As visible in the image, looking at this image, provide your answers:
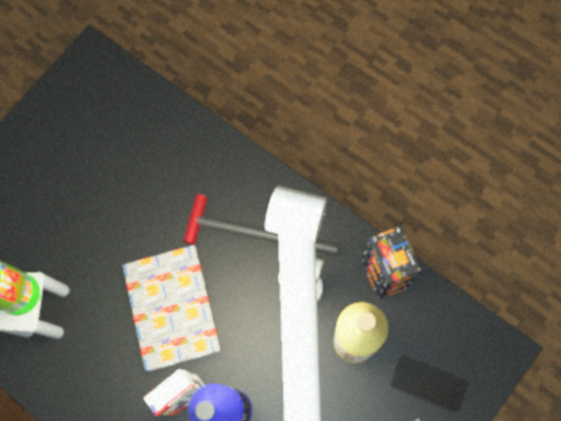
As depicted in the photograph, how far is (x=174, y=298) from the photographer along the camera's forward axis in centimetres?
129.9

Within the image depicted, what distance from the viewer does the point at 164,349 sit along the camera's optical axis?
126.6cm

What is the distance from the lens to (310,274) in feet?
2.652

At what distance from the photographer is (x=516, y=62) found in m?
2.138

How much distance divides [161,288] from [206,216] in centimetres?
18.8

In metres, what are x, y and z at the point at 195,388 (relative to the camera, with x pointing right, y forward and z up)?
(-0.165, 1.148, -0.343)

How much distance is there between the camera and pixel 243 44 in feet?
7.298

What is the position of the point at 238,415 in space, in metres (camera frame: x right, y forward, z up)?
(-0.073, 1.021, -0.352)

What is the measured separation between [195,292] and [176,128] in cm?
40.3

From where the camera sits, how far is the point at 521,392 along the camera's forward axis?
179.3cm

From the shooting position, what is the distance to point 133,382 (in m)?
1.272

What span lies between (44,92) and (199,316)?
68.0cm

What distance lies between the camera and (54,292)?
51.15 inches
